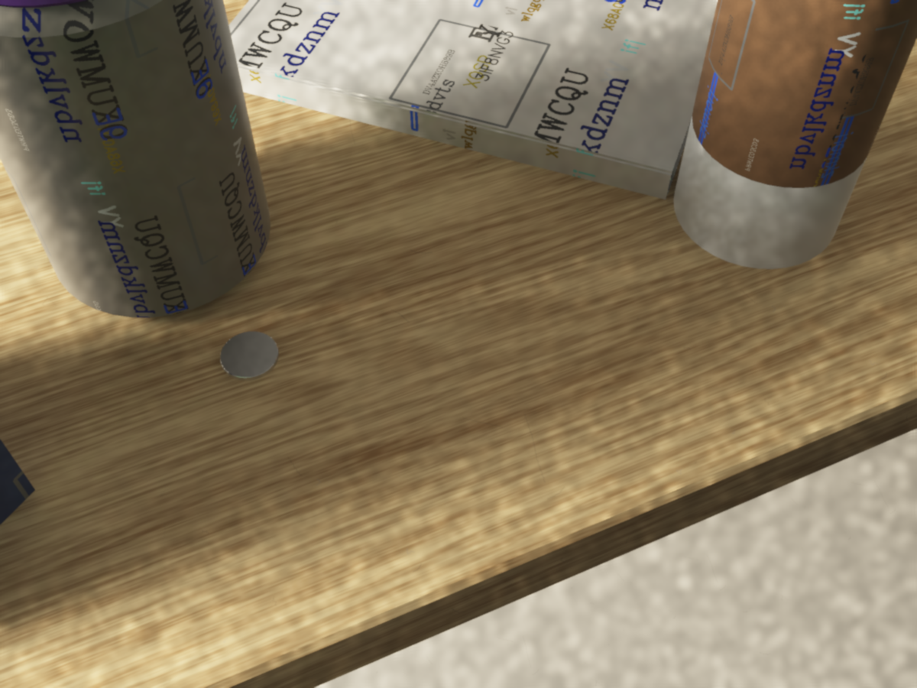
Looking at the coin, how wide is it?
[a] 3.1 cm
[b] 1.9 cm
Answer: [b] 1.9 cm
